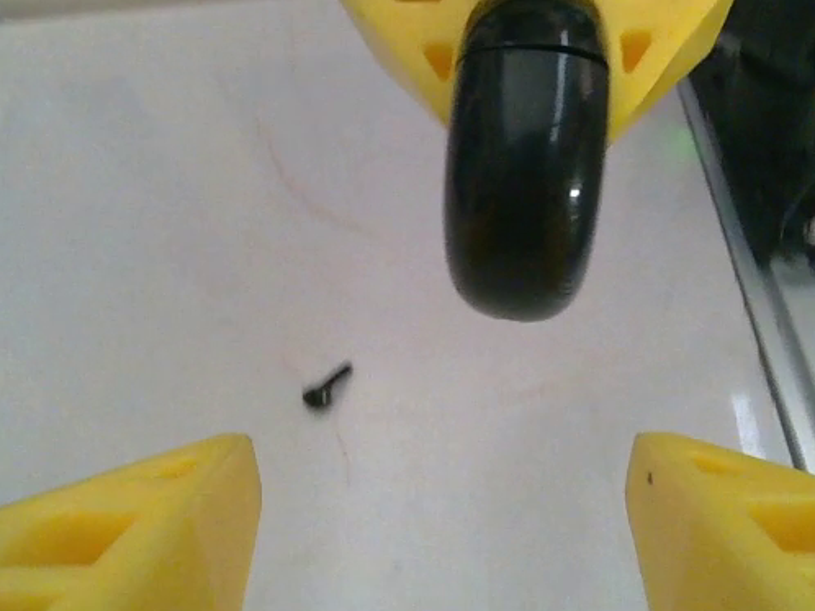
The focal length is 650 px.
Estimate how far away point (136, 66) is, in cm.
59.8
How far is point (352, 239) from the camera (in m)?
0.429
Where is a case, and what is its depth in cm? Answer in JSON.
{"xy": [526, 172], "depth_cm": 7.6}
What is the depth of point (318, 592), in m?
0.296
